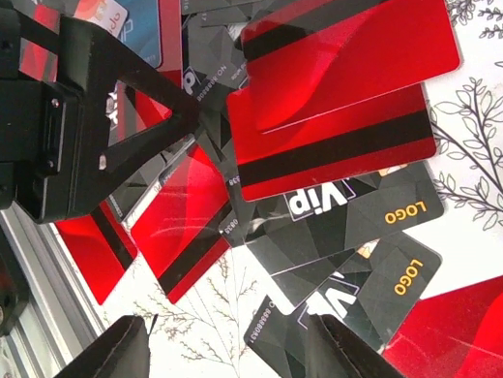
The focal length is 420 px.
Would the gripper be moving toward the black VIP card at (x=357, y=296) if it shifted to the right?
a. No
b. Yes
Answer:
b
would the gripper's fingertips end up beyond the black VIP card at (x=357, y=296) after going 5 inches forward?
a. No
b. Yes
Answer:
b
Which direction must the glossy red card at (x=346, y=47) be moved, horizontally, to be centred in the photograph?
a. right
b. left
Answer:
b
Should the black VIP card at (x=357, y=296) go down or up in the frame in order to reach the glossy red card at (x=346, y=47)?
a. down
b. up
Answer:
b
